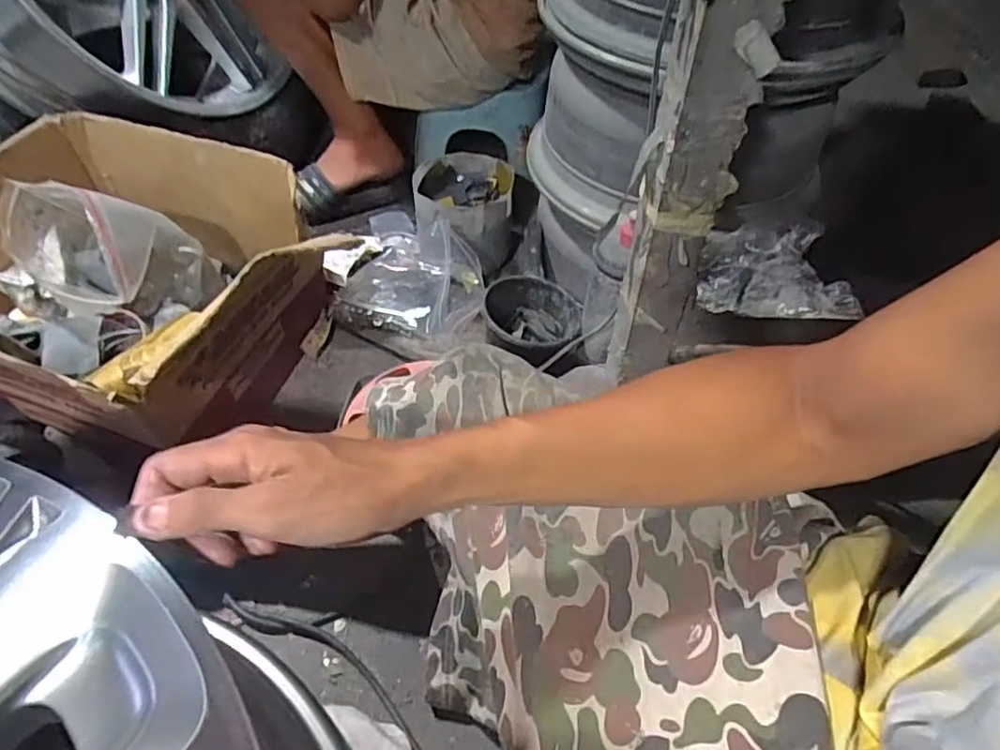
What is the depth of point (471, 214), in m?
0.89
